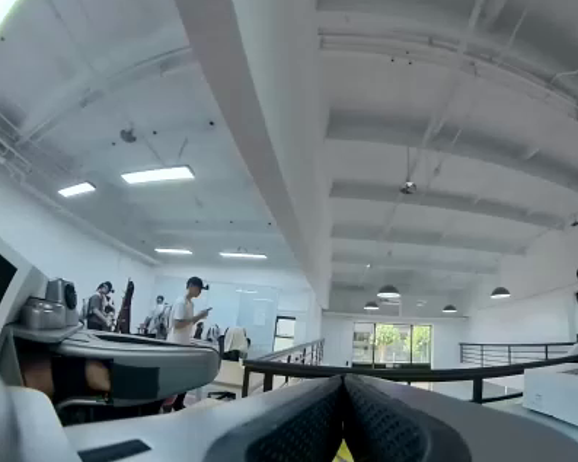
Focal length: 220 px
Q: Looking at this photo, what's the depth of the spot at 342,261?
Options: 88.6 ft | 54.5 ft | 20.6 ft | 33.5 ft
A: 20.6 ft
Q: Tell me the distance from the viewpoint to the spot at 533,193.
Options: 8.1 ft | 37.2 ft | 17.4 ft | 3.8 ft
A: 8.1 ft
Q: Could you estimate how much farther the spot at 441,212 is from the camera than the spot at 220,130?
Options: 4.0 ft | 1.0 ft | 7.9 ft | 2.0 ft
A: 2.0 ft
